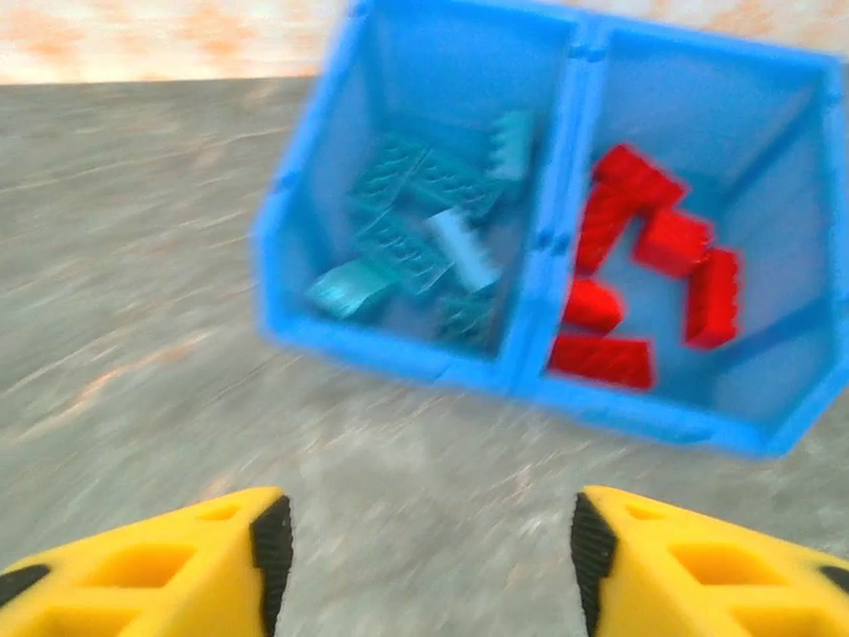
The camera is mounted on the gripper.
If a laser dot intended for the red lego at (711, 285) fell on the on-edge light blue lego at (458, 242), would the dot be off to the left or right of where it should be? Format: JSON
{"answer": "left"}
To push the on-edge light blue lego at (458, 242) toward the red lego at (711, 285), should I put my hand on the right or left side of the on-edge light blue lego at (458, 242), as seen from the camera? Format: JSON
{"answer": "left"}
